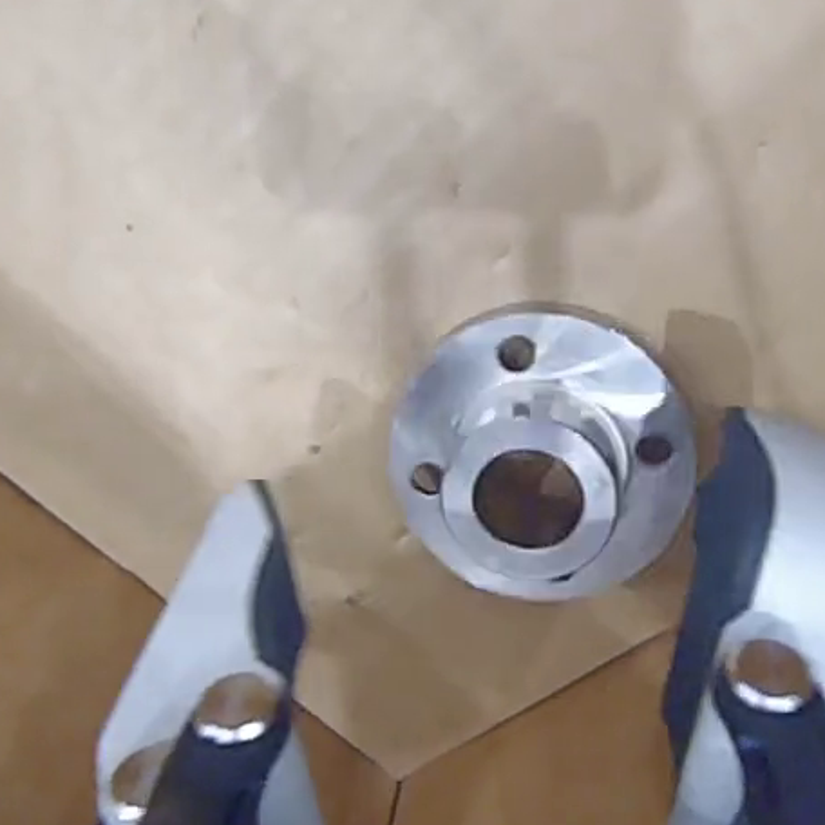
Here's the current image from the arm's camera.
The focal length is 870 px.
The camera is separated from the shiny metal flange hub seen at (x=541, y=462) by 14.9 cm.
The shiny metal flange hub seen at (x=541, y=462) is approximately 5.4 cm in width.
